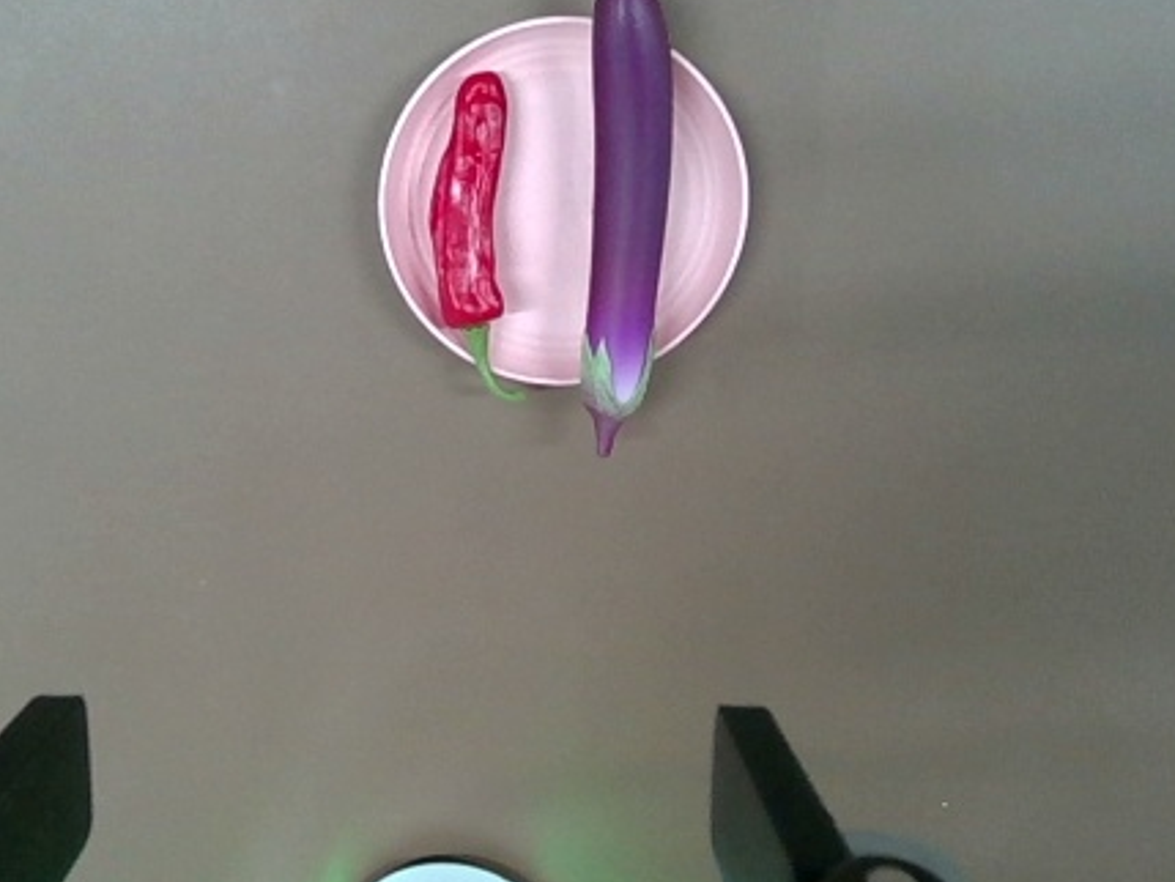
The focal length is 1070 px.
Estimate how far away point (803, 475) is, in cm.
63.7
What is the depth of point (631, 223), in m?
0.538
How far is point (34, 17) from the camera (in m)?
0.580
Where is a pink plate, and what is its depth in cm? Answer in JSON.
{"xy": [543, 193], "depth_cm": 59.0}
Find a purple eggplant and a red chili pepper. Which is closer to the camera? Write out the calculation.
Purple eggplant: pixel (634, 56), depth ≈ 50.8 cm
Red chili pepper: pixel (464, 206), depth ≈ 56.0 cm
Comparison: 50.8 < 56.0
Closer to the camera: purple eggplant
